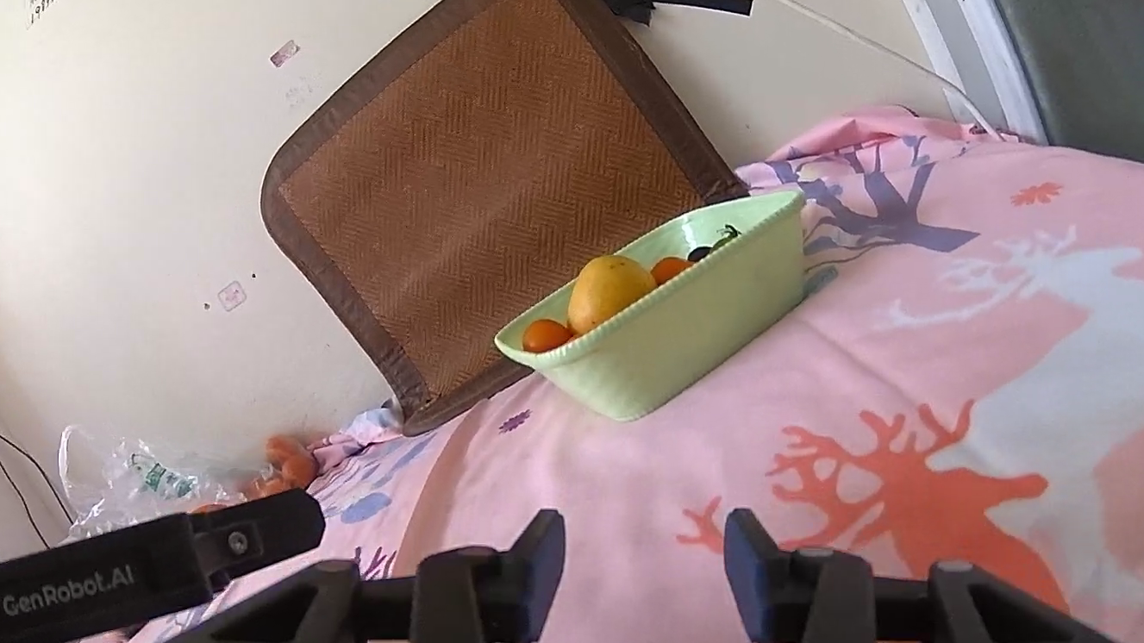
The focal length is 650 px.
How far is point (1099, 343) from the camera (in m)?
0.180
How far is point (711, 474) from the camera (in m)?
0.246
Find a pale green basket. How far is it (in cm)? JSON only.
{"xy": [699, 319], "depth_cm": 31.1}
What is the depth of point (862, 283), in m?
0.319
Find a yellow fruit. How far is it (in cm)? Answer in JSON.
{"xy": [609, 284], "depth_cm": 36.4}
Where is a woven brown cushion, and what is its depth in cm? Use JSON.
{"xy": [513, 140], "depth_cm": 54.5}
